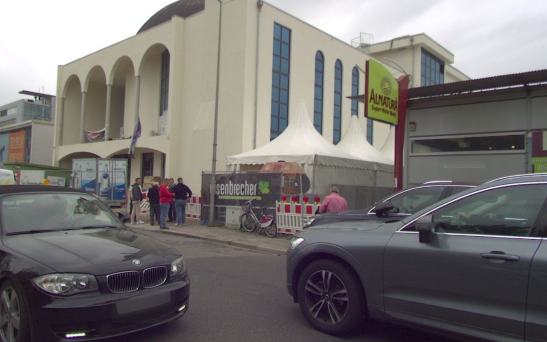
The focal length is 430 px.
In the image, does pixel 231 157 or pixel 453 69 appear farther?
pixel 453 69

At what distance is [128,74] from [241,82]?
569 inches

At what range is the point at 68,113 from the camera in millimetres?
37621

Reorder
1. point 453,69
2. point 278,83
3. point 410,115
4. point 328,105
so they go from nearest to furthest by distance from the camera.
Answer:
point 410,115
point 278,83
point 328,105
point 453,69

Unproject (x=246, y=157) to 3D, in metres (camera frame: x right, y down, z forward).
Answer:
(-1.27, -0.59, 19.54)

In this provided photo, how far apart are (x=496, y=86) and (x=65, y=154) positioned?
33.1 meters

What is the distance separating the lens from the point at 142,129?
102 ft

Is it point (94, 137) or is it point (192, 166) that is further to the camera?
point (94, 137)

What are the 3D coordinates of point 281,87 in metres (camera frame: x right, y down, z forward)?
(0.40, -4.82, 25.28)

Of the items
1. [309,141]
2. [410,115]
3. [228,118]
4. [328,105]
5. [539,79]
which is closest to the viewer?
[539,79]

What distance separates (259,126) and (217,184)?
9.02 m

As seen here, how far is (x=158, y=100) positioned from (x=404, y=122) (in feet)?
67.8

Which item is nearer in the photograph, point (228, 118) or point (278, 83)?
point (228, 118)

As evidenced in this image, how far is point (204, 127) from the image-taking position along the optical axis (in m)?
23.7

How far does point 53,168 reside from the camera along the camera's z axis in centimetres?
3665

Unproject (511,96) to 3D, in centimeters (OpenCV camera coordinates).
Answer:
(756, -232, 1451)

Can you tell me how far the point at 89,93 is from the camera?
39.2 meters

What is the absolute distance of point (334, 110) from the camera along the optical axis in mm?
29962

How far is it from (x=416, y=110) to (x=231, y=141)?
33.9 feet

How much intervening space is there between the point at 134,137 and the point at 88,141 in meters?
7.19

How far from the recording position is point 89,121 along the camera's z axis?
3922cm

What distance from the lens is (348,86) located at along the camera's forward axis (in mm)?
31526

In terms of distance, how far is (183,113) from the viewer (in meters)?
26.2
